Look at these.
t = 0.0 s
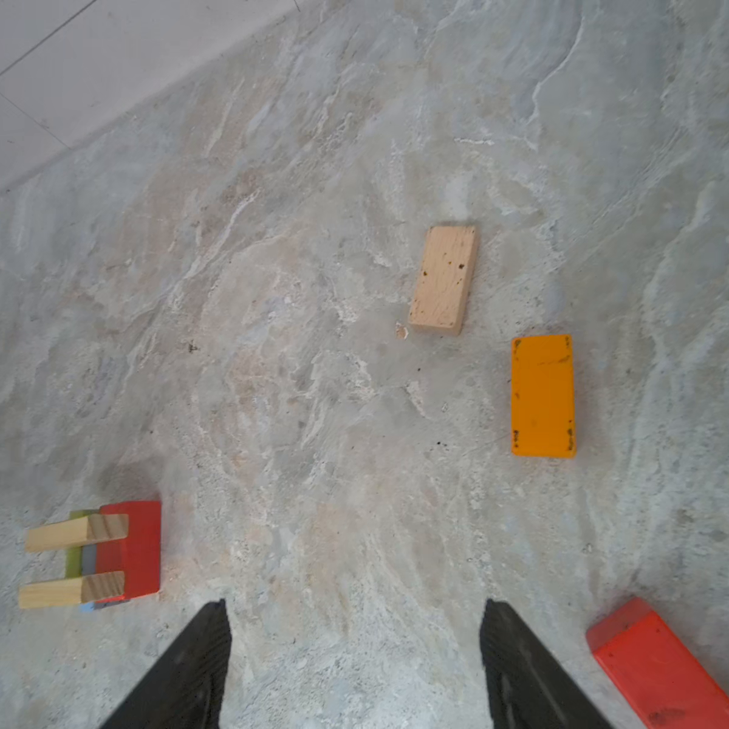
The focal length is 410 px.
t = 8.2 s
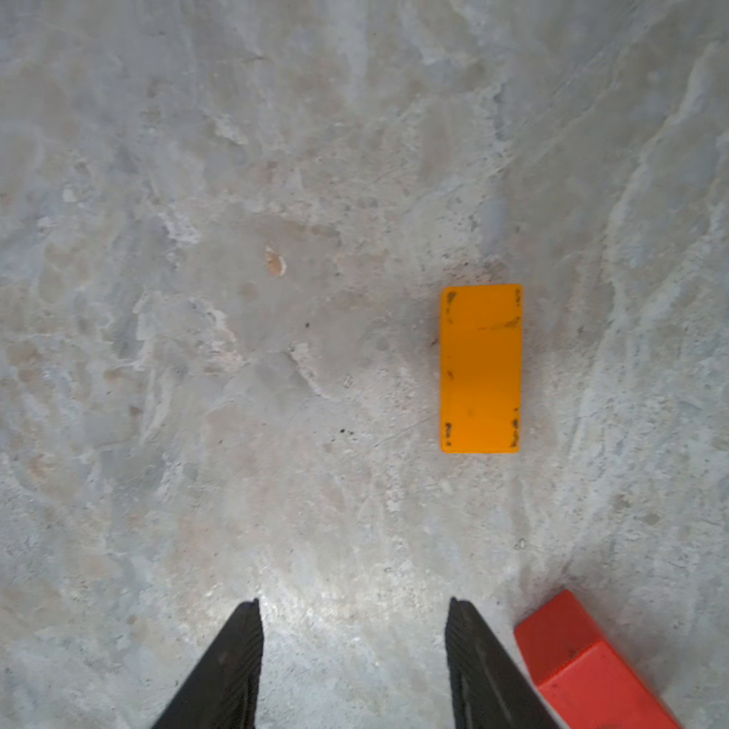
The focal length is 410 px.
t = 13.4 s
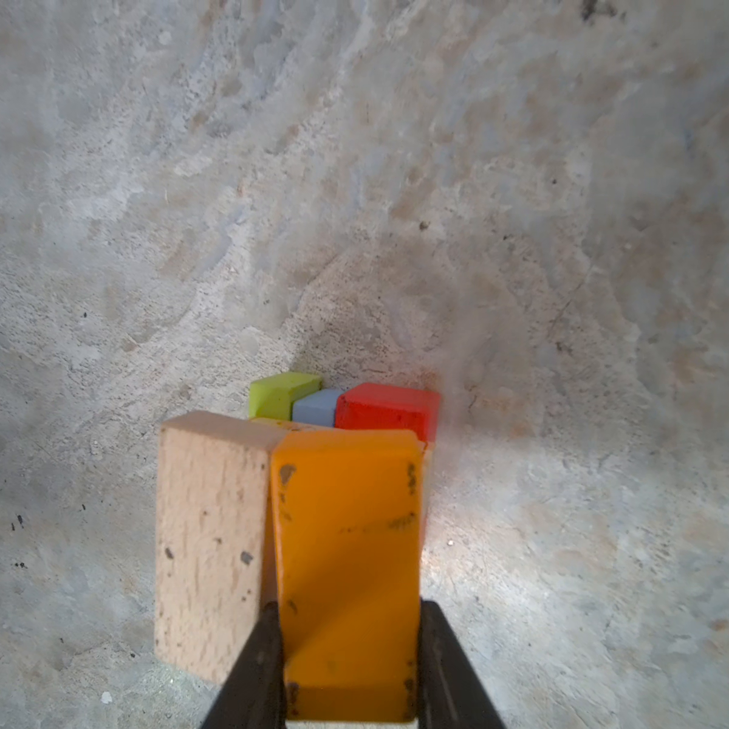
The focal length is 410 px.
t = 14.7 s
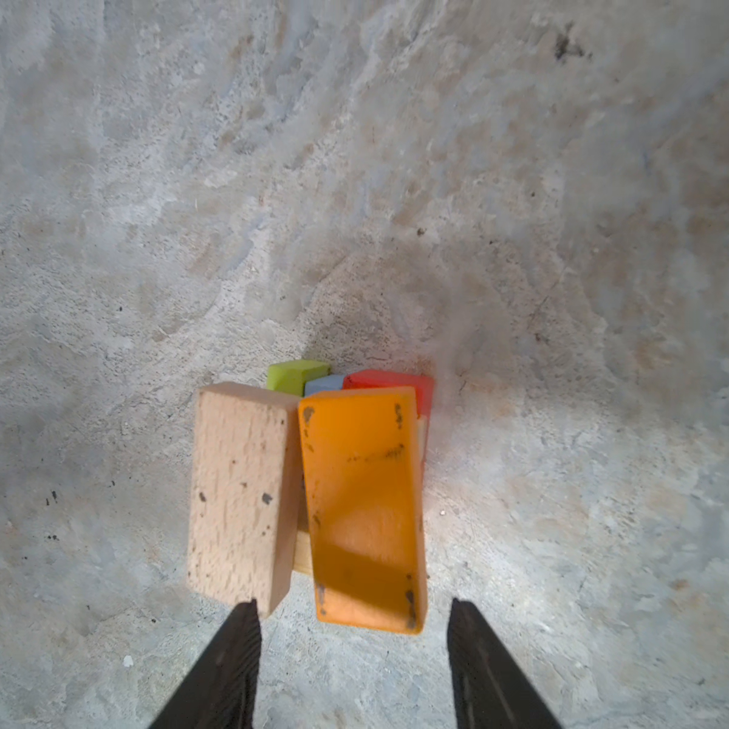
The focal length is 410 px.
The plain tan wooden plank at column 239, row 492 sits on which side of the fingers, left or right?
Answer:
left
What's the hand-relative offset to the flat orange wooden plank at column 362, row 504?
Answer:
right: 0.4 cm, up: 1.8 cm, forward: 1.8 cm
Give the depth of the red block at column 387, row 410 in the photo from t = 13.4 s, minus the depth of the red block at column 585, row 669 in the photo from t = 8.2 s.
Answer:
-2.0 cm
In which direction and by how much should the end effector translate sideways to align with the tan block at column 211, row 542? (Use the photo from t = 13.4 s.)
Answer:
left: 3.1 cm
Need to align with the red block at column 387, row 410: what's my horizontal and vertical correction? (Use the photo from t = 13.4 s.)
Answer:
right: 1.2 cm, up: 2.8 cm
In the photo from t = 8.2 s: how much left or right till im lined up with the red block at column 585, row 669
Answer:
right: 8.3 cm
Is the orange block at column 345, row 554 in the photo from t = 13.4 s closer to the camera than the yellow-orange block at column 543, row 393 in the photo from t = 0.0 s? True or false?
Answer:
true
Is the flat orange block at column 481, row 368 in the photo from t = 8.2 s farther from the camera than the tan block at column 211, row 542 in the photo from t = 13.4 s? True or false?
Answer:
true
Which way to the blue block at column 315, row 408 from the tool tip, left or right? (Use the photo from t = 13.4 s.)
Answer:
left
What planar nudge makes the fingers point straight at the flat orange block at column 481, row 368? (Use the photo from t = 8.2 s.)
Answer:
right: 4.9 cm, up: 2.7 cm
